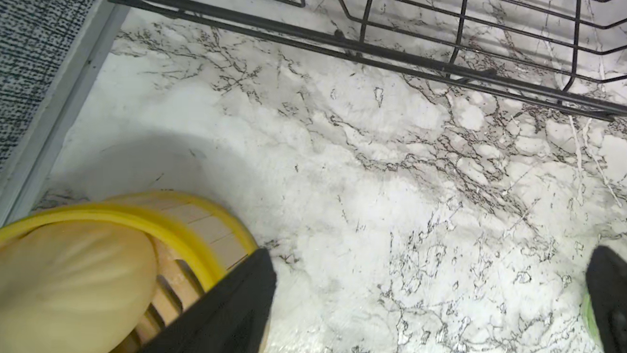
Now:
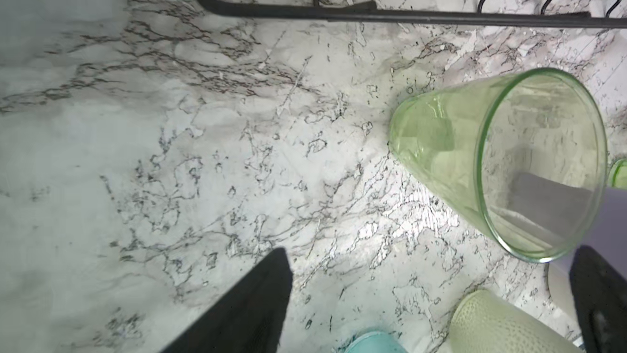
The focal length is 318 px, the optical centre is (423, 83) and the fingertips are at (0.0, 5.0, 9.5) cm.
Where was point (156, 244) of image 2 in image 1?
[399, 301]
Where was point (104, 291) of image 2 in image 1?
[361, 319]
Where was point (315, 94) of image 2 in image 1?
[534, 231]
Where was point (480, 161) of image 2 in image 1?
out of view
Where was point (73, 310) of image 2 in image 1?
[342, 323]
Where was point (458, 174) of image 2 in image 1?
out of view
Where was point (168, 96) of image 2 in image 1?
[443, 192]
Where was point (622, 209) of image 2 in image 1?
out of view
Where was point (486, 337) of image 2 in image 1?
out of view
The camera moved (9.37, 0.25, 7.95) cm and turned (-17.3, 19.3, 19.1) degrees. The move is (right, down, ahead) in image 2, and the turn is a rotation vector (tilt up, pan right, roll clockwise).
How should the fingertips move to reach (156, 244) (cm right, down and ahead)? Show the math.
In image 1: (399, 301)
Lens distortion: small
Corrected for the turn = (399, 301) rotated by (17.3, -19.3, -19.1) degrees = (351, 201)
Shift in x = 351 - 156 = 195 px
Pixels from centre = 351 - 423 = -72 px
Depth = (focal length · move right - pixels from centre · move ahead) / shift = (318 · 9.37 - (-72) · 7.95) / 195 = (2979.66 - (-572.4)) / 195 = 3552.06 / 195 = 18.2 cm
Right of the camera ≈ -15.4 cm
Down from the camera ≈ 8.6 cm
From the fingertips = (right, down, depth) - fingertips = (-15.4, 8.6, 18.2) - (0.0, 5.0, 9.5) = (-15.4, 3.6, 8.7) cm
Between the fingers? no
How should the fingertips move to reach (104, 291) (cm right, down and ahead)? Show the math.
In image 1: (361, 319)
Lens distortion: small
Corrected for the turn = (361, 319) rotated by (17.3, -19.3, -19.1) degrees = (324, 230)
Shift in x = 324 - 104 = 220 px
Pixels from centre = 324 - 423 = -99 px
Depth = (focal length · move right - pixels from centre · move ahead) / shift = (318 · 9.37 - (-99) · 7.95) / 220 = (2979.66 - (-787.05)) / 220 = 3766.71 / 220 = 17.1 cm
Right of the camera ≈ -17.3 cm
Down from the camera ≈ 10.4 cm
From the fingertips = (right, down, depth) - fingertips = (-17.3, 10.4, 17.1) - (0.0, 5.0, 9.5) = (-17.3, 5.4, 7.6) cm
Between the fingers? no
